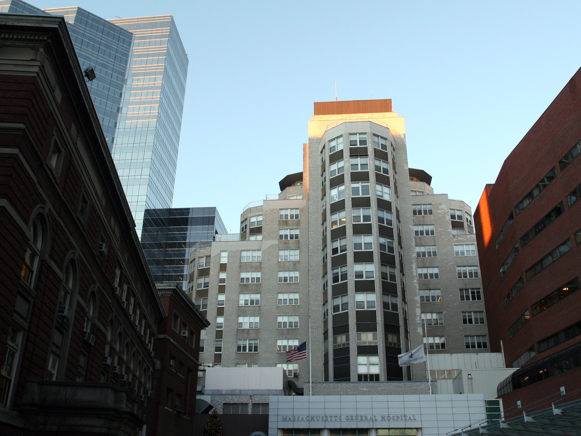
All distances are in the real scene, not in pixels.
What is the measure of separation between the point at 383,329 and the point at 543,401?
19568 millimetres

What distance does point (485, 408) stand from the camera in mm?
48804

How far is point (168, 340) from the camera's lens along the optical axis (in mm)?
53037

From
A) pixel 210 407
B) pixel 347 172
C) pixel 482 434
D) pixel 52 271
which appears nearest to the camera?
pixel 52 271

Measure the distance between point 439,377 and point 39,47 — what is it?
59.1 meters

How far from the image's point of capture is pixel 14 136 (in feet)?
72.0

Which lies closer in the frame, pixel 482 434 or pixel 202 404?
pixel 482 434

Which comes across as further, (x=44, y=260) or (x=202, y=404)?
(x=202, y=404)

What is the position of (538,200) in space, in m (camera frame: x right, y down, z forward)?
(21.96, -1.51, 51.87)

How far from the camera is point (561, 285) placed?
47.0 metres

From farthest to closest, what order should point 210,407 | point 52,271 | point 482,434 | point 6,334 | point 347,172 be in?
point 347,172 → point 210,407 → point 482,434 → point 52,271 → point 6,334

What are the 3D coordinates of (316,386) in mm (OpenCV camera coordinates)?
(2521, 16047, 55945)

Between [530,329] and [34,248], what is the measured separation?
44.0m

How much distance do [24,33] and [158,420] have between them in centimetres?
3432

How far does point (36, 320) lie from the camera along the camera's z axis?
24.1 metres

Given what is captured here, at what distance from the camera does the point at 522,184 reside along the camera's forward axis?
182 ft

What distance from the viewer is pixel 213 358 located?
77.3 meters

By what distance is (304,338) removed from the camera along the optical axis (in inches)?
2966

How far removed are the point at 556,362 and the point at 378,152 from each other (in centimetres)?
3517

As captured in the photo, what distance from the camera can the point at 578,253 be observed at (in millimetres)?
44636

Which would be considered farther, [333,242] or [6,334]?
[333,242]

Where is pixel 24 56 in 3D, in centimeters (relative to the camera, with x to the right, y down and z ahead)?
(-1065, -647, 2352)

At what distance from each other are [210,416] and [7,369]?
35.5 meters
